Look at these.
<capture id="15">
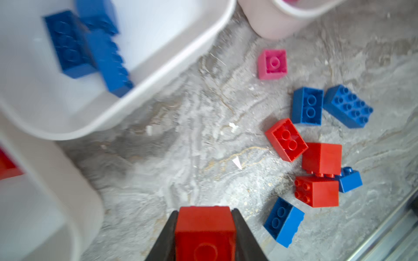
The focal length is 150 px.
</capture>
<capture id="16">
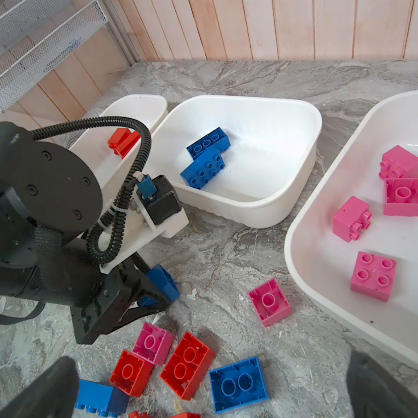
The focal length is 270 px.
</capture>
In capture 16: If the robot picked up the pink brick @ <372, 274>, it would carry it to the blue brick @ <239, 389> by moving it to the left in the frame.
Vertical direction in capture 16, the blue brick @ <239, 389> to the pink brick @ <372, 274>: up.
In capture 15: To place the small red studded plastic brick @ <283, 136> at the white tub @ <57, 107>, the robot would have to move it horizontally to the left in the image.
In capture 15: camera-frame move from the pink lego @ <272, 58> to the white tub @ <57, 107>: 26.5 cm to the left, 6.7 cm down and 2.8 cm back
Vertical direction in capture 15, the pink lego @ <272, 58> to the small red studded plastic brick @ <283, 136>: down.
